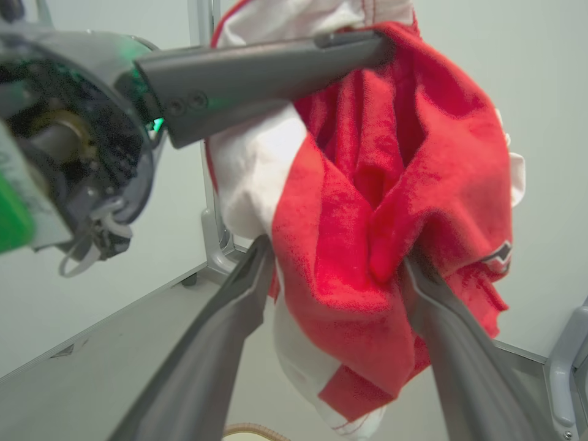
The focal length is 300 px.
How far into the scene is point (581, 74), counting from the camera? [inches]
Seen from the camera, point (581, 74) lies at a depth of 16.4 in.

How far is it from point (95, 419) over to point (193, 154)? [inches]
Measured in 3D, the distance from point (95, 419) to point (193, 154) is 22.2 in.

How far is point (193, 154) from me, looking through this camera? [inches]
The picture puts point (193, 154) at a depth of 29.2 in.

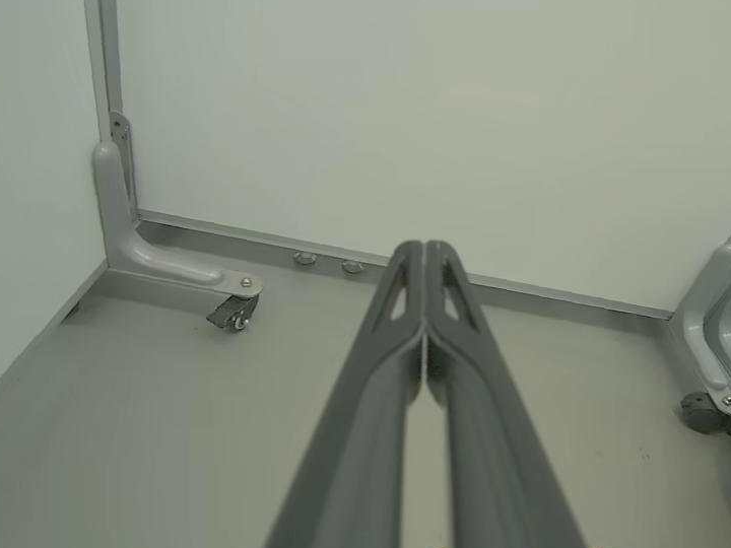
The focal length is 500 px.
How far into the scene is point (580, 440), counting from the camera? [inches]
Seen from the camera, point (580, 440) lies at a depth of 26.3 in.

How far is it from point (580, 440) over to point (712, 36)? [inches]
Measured in 3D, the distance from point (580, 440) to point (712, 36) is 21.5 in.

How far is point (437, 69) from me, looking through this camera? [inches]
The picture puts point (437, 69) at a depth of 23.6 in.

